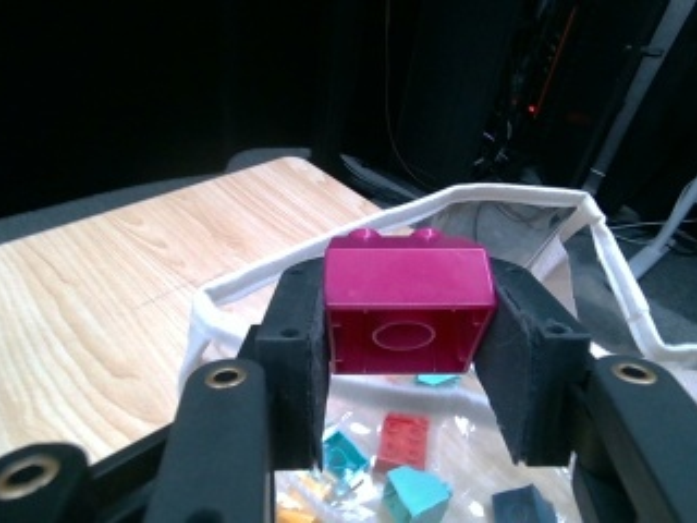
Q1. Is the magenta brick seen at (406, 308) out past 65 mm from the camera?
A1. Yes

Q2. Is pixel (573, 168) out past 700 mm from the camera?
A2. Yes

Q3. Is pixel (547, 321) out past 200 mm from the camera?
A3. No

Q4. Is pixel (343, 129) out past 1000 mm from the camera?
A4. Yes

